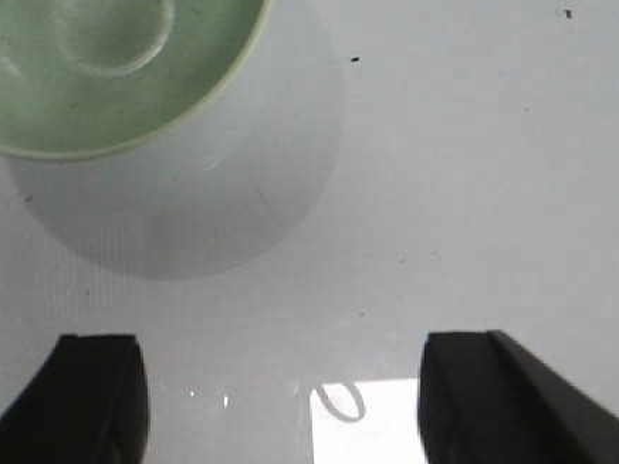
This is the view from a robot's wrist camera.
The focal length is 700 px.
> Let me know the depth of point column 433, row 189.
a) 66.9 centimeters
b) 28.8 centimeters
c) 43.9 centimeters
b
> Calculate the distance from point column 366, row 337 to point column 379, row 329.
0.6 centimeters.
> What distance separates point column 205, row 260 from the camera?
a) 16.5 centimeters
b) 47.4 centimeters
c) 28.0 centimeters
c
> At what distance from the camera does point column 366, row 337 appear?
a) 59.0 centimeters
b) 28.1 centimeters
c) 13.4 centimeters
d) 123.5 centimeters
b
